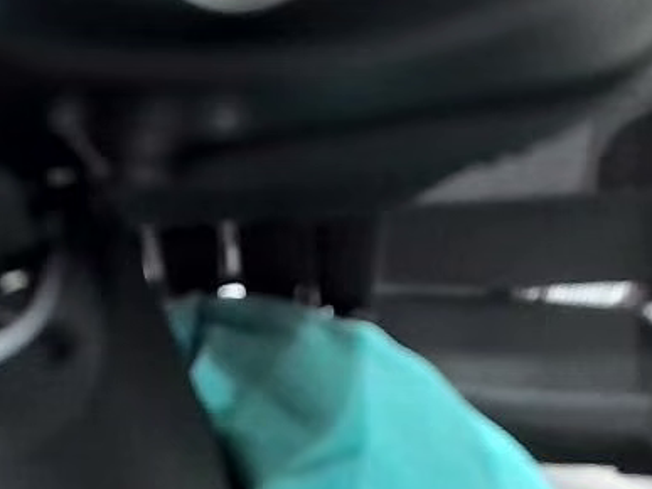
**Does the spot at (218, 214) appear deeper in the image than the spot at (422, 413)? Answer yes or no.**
No

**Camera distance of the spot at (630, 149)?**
0.488 m

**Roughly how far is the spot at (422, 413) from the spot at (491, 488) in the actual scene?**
0.019 m

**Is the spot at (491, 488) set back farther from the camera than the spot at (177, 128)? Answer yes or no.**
Yes

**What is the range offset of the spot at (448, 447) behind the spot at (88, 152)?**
0.036 m

